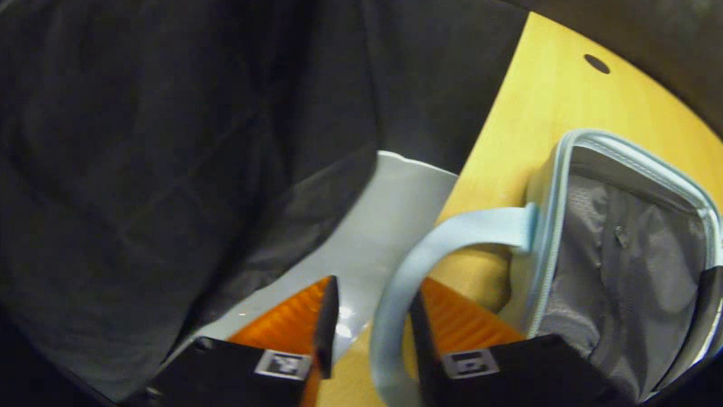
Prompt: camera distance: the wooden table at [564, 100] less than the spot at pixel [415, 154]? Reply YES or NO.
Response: YES.

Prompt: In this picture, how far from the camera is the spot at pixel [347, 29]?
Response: 18.6 in.

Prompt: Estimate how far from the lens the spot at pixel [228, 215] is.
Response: 20.9 in.

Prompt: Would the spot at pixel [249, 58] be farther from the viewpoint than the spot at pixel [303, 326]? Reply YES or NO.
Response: YES.

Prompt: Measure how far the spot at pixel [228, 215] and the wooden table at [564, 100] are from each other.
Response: 23.3 in.

